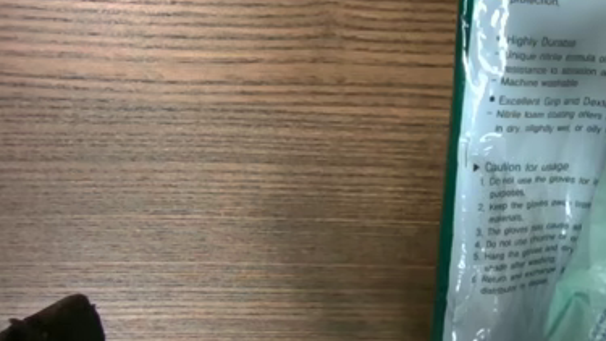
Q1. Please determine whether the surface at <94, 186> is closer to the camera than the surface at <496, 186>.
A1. No.

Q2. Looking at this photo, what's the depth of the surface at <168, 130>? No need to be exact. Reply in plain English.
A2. About 15 cm from the camera.

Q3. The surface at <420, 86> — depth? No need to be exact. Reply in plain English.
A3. About 14 cm from the camera.

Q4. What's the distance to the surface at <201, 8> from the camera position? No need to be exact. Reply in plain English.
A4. Estimated at 14 cm.

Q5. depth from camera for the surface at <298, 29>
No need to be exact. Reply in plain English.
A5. That's 14 cm.

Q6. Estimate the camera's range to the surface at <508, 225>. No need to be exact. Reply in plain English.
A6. That's 14 cm.

